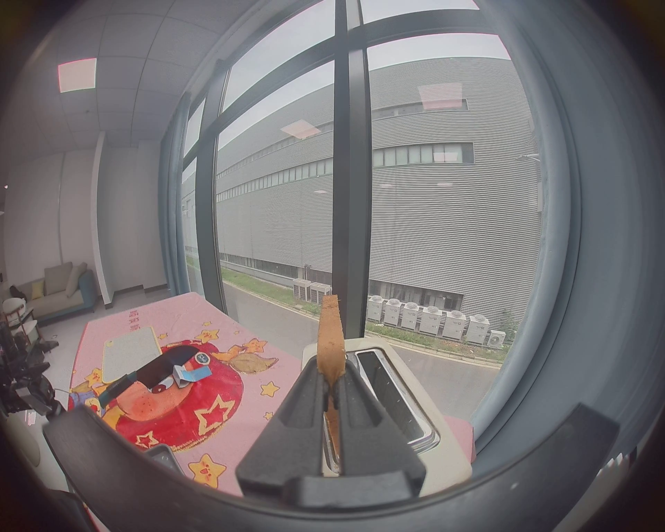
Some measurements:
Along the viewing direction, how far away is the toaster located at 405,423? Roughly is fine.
13 cm
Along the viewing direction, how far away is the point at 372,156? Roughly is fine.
60 cm
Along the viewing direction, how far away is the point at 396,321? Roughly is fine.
67 cm
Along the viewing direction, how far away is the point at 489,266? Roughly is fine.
46 cm
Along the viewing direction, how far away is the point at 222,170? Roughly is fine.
131 cm
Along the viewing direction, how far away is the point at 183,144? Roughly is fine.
153 cm
